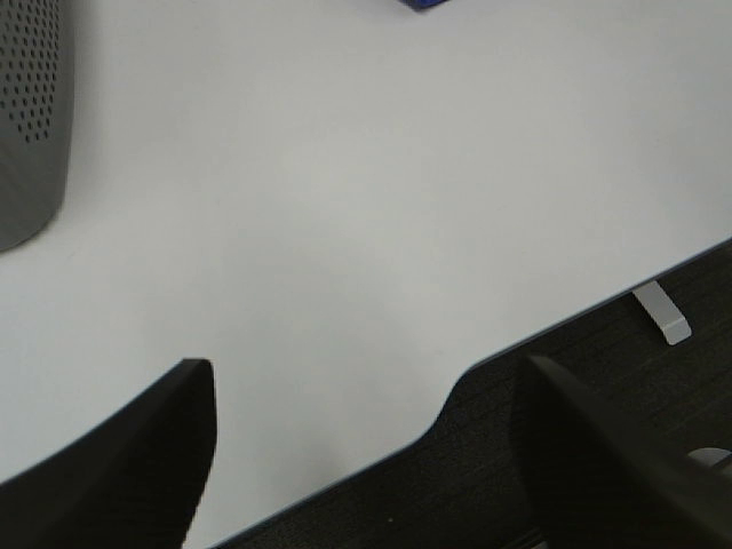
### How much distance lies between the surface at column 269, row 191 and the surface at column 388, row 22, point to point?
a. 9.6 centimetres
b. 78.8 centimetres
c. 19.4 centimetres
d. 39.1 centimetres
c

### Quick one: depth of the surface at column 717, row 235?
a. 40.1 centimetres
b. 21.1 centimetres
a

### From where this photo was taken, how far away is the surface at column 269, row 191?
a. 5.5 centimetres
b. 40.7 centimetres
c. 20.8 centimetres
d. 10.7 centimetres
b

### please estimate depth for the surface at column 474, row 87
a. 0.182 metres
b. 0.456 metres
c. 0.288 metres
b

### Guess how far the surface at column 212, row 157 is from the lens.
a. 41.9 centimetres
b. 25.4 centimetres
a

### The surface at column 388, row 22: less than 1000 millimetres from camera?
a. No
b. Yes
b

